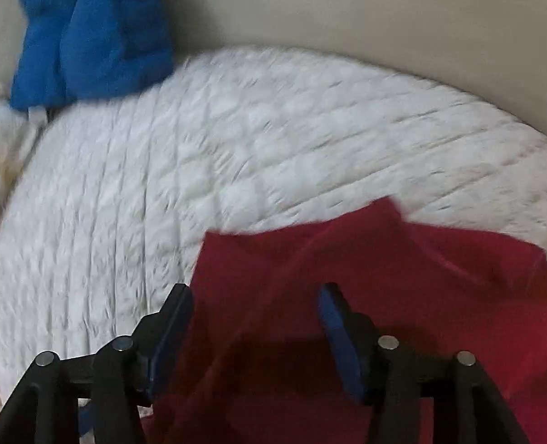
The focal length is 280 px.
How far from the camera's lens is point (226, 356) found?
0.112 meters

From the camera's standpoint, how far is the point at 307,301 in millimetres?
120

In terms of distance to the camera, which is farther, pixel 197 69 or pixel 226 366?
pixel 197 69

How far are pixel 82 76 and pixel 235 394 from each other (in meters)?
0.412

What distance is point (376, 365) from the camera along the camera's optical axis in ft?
0.211

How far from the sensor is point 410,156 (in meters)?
0.166

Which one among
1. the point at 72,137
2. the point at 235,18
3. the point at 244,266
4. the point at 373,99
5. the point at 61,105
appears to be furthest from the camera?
the point at 61,105

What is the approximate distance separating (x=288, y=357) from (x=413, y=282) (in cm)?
6.5

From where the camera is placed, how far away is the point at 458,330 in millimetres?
96

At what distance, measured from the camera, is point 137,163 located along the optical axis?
0.760 ft

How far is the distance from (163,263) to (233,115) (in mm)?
135

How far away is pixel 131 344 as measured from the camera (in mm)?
66

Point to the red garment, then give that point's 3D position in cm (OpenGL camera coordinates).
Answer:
(392, 320), at (5.2, -4.3, -10.8)

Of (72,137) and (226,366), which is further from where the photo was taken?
(72,137)

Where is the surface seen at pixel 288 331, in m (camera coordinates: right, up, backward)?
(0.007, -0.047, -0.114)

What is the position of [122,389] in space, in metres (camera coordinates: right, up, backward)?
(-0.036, -0.041, -0.052)

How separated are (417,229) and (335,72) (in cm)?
17.9

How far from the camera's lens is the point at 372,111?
0.194 m
